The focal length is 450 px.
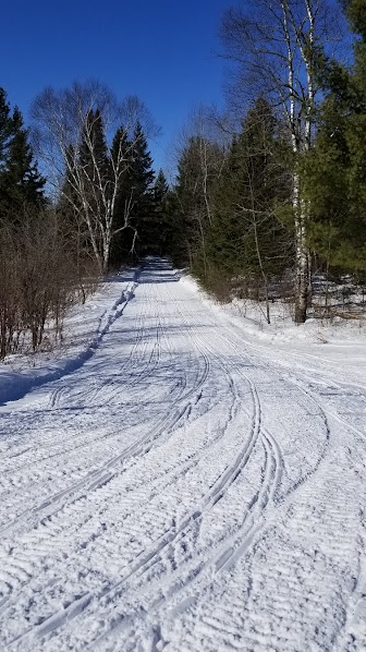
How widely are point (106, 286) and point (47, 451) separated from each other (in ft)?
79.0

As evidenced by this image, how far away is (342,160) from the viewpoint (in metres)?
9.29

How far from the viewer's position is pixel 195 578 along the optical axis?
245 centimetres

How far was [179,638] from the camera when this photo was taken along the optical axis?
2035mm

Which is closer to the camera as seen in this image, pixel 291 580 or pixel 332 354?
pixel 291 580

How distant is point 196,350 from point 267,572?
771 centimetres

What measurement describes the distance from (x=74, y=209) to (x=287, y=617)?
3458cm

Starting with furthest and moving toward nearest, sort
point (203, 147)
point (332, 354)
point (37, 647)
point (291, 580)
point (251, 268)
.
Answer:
point (203, 147) → point (251, 268) → point (332, 354) → point (291, 580) → point (37, 647)

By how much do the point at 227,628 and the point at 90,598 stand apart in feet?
2.26

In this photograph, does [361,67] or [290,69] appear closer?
[361,67]

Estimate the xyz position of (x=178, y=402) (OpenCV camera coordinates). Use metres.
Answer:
(-0.06, 1.01, 5.96)

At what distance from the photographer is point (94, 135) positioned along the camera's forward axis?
29.9 meters

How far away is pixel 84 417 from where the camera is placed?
5.38 meters

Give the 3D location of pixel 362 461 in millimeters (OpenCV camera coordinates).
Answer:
(1591, 1201, 4039)

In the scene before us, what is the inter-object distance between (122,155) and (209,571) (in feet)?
105

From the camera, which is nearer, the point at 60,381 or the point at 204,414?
the point at 204,414

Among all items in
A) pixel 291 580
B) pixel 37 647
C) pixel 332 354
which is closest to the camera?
pixel 37 647

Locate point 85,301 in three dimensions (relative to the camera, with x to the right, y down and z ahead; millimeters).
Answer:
(-4647, -1181, 21518)

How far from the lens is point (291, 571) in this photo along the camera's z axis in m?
2.50

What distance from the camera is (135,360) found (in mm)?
9088

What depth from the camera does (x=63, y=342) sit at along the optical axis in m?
11.4

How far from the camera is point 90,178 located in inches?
1302

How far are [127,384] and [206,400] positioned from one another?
1531 millimetres
